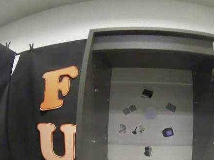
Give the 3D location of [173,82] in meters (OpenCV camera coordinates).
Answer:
(0.284, 0.004, 0.669)

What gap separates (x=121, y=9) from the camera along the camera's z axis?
60.03 inches

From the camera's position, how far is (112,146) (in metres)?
0.584

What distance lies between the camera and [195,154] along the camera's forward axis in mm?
458

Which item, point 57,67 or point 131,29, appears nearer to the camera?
point 131,29

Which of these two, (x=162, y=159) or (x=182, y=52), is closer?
(x=182, y=52)

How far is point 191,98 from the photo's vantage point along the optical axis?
619 millimetres

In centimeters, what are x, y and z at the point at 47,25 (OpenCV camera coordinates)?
(-62.6, -68.8, 152.7)

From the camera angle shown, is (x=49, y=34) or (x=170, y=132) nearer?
(x=170, y=132)

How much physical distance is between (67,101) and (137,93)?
474 mm

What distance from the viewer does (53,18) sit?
1.581 metres

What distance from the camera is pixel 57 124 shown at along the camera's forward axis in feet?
2.998

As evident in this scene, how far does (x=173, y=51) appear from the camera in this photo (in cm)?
39.9

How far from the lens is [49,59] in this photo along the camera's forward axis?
3.779 feet

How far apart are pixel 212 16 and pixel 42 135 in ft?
6.686

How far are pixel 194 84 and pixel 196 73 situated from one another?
69mm

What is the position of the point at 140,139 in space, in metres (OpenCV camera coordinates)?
(0.127, 0.267, 0.581)

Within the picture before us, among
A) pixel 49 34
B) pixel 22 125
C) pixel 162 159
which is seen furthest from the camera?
pixel 49 34

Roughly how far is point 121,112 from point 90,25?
1.130 m

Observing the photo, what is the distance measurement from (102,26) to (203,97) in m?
1.203

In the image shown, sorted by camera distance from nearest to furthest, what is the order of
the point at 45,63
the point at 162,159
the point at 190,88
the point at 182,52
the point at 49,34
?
the point at 182,52, the point at 162,159, the point at 190,88, the point at 45,63, the point at 49,34

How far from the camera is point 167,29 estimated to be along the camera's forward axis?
39.5 centimetres

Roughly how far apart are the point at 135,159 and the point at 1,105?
1.014 metres
